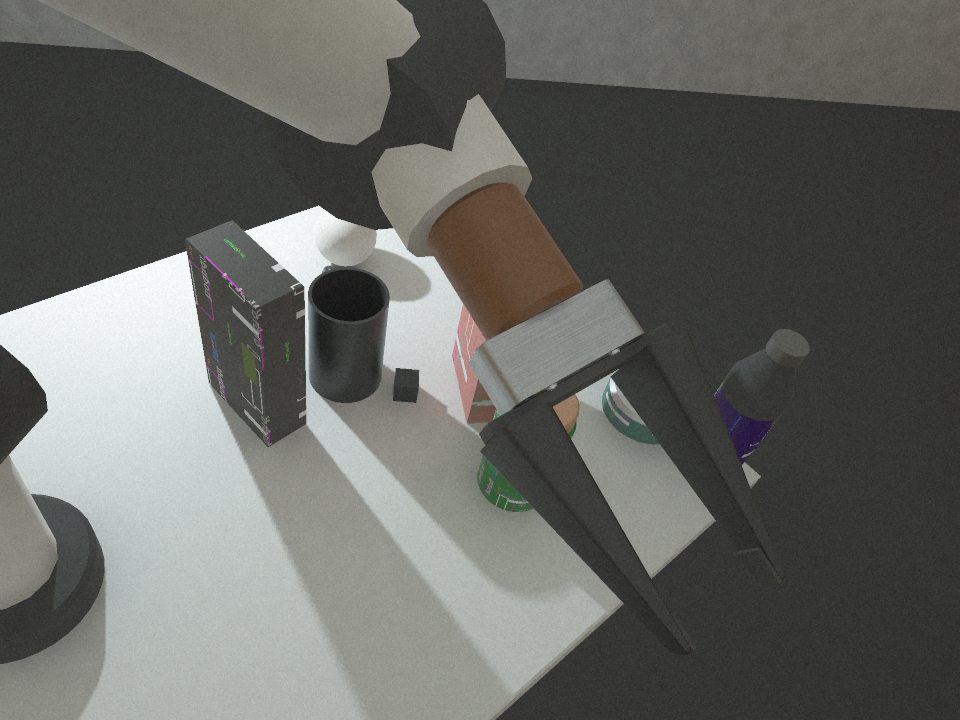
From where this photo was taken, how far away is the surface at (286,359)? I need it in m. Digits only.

0.578

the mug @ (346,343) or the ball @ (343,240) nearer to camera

mug

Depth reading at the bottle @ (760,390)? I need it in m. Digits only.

0.604

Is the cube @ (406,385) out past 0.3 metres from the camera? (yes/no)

Yes

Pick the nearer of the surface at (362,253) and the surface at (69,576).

surface at (69,576)

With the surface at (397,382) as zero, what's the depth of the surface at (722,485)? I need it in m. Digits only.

-0.376

